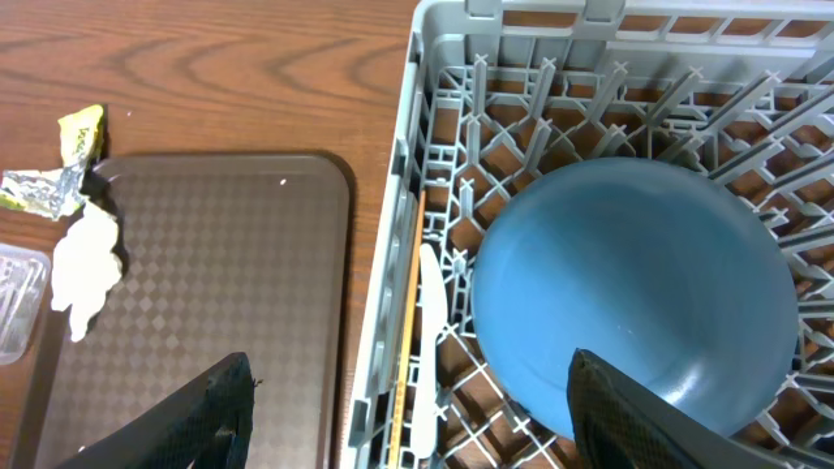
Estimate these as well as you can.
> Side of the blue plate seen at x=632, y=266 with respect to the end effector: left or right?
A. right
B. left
A.
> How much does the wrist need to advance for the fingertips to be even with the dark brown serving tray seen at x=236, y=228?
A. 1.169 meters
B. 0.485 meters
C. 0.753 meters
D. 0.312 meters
D.
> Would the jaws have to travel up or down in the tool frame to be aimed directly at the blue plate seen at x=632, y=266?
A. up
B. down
B.
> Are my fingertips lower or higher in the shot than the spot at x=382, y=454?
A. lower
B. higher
B.
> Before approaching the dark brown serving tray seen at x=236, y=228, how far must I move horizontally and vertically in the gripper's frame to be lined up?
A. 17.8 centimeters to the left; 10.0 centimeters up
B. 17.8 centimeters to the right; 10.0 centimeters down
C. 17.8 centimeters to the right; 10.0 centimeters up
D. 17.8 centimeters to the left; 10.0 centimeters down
D.
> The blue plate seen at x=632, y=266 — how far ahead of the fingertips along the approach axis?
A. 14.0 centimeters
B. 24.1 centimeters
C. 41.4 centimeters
A.
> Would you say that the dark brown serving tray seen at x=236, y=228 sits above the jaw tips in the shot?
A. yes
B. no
A.
